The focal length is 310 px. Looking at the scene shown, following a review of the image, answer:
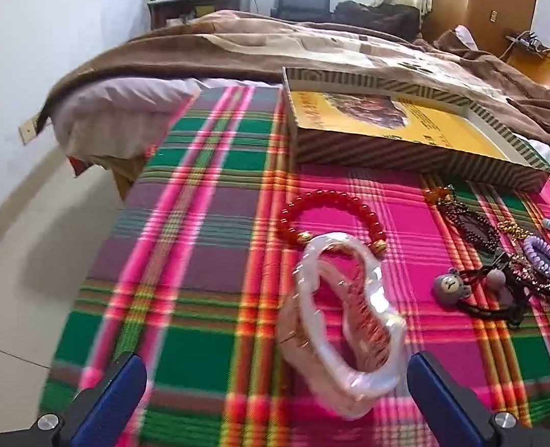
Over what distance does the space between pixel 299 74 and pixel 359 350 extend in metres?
0.414

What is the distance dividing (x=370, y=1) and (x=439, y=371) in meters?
2.893

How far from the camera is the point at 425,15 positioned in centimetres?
203.1

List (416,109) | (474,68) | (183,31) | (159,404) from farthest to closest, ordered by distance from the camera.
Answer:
(474,68)
(183,31)
(416,109)
(159,404)

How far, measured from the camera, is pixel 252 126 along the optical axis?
33.9 centimetres

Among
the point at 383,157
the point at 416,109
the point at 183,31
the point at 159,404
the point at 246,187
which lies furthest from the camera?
the point at 183,31

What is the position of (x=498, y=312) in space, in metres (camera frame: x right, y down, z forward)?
(0.149, 0.054, 0.164)

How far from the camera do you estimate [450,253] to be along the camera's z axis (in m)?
0.207

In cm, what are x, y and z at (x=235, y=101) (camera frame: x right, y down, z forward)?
(-5.3, -16.7, 40.1)

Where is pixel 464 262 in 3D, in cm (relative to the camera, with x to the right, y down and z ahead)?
(14.0, 2.5, 20.1)

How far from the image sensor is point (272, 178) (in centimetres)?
26.1

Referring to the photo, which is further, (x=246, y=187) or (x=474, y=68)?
(x=474, y=68)

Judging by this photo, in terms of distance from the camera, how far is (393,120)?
0.376m

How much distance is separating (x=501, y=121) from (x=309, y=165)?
787 millimetres

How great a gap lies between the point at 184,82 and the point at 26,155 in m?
1.017

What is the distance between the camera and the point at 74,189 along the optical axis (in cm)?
112.1

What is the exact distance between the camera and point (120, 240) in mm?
200

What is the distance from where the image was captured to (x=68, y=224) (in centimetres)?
96.1

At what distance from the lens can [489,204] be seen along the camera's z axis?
26.3 cm

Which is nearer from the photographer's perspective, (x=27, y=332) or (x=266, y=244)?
(x=266, y=244)

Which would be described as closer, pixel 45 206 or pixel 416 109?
pixel 416 109

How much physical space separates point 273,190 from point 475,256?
16.8cm

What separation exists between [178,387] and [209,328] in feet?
0.117
